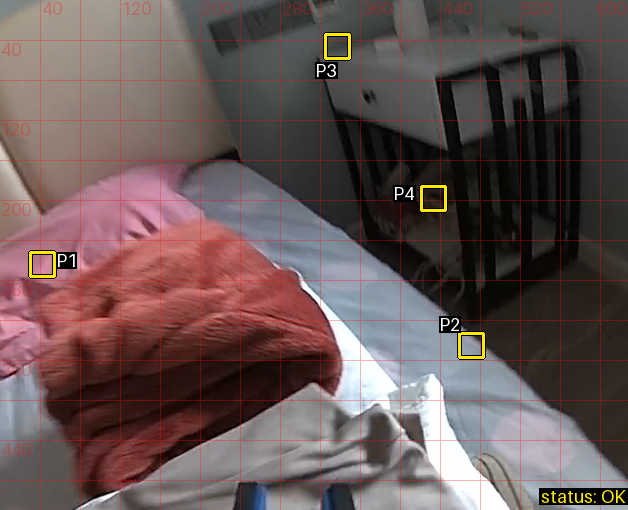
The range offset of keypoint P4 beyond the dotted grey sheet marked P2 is 644 mm.
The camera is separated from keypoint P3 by 1175 mm.
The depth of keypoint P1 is 743 mm.
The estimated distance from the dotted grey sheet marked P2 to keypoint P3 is 919 mm.
